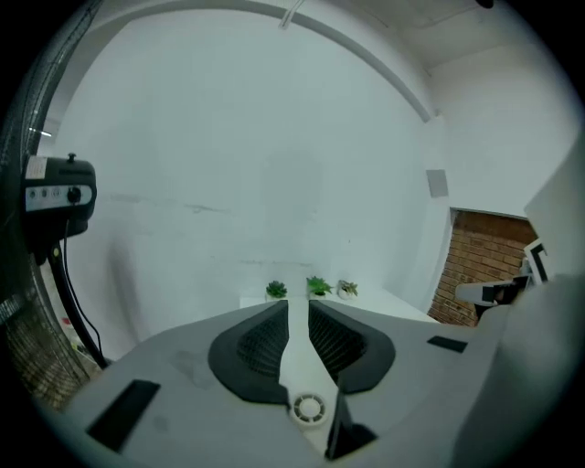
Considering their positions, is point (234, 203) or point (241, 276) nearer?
point (234, 203)

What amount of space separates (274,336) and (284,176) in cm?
41.4

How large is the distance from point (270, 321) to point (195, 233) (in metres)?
0.390

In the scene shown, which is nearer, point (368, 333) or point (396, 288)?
point (368, 333)

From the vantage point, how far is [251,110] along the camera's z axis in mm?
332

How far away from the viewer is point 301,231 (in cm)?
46.6

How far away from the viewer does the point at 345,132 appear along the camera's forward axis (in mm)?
457

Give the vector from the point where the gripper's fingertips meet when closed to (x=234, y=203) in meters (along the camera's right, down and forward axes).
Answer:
(-0.187, -0.142, 0.265)

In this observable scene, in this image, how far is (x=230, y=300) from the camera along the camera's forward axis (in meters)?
0.416

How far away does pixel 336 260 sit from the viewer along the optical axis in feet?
1.790

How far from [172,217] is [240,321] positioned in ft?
1.369

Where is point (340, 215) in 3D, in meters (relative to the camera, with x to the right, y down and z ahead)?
(0.170, -0.072, 0.512)

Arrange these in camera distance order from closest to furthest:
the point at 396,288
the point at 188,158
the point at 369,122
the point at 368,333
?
1. the point at 368,333
2. the point at 188,158
3. the point at 369,122
4. the point at 396,288

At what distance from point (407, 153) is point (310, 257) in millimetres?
849

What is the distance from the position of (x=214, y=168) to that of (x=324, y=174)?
0.356 meters

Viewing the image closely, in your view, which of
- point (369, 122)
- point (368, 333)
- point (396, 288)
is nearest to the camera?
point (368, 333)

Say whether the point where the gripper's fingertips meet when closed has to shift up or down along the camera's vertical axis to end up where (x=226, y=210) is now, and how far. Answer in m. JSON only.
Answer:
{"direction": "up", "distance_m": 0.121}

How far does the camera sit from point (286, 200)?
0.429 meters

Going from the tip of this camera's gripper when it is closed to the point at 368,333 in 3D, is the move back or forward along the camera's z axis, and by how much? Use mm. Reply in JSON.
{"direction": "back", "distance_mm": 53}

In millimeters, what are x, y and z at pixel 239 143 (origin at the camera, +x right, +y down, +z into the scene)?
(-165, -265, 346)

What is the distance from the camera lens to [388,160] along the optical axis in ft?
1.858

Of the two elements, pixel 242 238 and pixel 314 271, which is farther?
pixel 314 271

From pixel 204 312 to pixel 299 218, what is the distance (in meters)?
0.467

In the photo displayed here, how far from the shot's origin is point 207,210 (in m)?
0.352

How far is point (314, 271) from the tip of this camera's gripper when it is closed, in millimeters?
420

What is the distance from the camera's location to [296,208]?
1.460 ft

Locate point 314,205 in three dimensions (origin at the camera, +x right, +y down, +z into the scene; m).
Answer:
(0.065, -0.099, 0.466)
